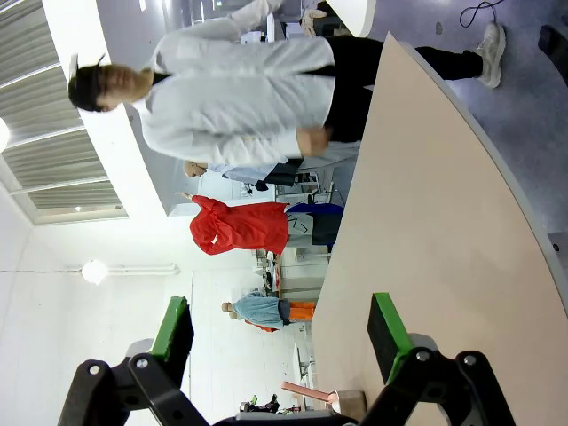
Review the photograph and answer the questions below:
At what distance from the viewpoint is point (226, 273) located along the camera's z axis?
5402 mm

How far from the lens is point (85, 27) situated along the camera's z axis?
7.037 feet

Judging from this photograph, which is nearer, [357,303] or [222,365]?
[357,303]

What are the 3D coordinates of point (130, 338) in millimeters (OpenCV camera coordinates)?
(-2266, 1759, 4134)

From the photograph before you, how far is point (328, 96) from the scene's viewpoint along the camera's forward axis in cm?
92.3

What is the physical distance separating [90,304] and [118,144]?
2635 mm

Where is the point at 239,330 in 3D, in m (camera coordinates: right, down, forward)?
(-0.722, 1.754, 4.819)

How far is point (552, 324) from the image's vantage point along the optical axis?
0.149 meters

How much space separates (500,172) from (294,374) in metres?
4.928

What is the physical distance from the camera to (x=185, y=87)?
0.910 meters

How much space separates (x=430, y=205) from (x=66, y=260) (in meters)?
5.604

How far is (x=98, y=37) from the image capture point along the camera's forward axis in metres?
2.258

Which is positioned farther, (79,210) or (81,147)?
(79,210)

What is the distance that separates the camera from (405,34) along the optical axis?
5.821ft

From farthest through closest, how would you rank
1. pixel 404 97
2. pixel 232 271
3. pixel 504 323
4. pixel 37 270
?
pixel 232 271 → pixel 37 270 → pixel 404 97 → pixel 504 323

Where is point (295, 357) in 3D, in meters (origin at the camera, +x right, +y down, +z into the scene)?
(0.158, 2.014, 4.395)

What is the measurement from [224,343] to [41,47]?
464.0 cm

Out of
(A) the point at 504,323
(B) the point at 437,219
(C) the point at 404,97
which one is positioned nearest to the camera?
(A) the point at 504,323

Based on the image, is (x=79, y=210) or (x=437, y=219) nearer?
(x=437, y=219)

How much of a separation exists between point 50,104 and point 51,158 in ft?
2.920

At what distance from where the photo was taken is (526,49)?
0.814 metres

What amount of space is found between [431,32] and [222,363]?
185.13 inches

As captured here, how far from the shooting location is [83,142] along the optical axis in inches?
132.70
